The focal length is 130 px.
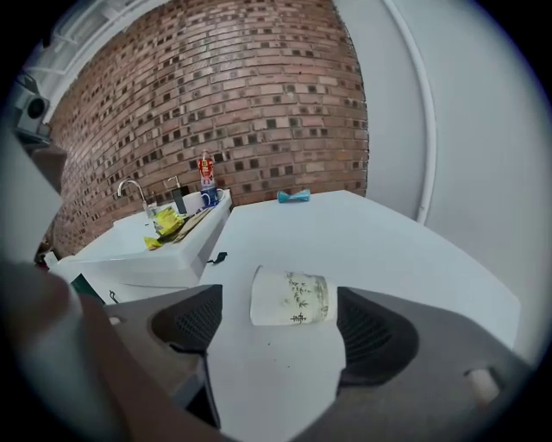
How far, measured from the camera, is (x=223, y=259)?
275 millimetres

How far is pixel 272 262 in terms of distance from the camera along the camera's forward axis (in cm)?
25.1

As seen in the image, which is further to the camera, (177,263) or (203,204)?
(203,204)

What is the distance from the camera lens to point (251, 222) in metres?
0.435

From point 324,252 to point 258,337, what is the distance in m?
0.194

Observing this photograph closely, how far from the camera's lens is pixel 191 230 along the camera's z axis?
32.2cm

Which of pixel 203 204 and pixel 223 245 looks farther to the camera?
pixel 203 204

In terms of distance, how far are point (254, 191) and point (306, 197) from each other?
29.9 cm

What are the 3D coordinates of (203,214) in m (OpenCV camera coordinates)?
(-0.251, -0.024, 0.411)

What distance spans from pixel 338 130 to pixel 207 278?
2.782 feet

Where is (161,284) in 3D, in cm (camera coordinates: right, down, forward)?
(-34.6, 18.8, 29.6)

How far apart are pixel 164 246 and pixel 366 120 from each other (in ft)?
3.641

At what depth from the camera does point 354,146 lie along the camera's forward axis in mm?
633

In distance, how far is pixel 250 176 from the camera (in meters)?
0.654

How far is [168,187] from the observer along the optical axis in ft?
2.003

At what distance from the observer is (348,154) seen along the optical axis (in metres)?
0.653

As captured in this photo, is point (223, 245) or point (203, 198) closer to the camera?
point (223, 245)

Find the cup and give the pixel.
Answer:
(291, 298)
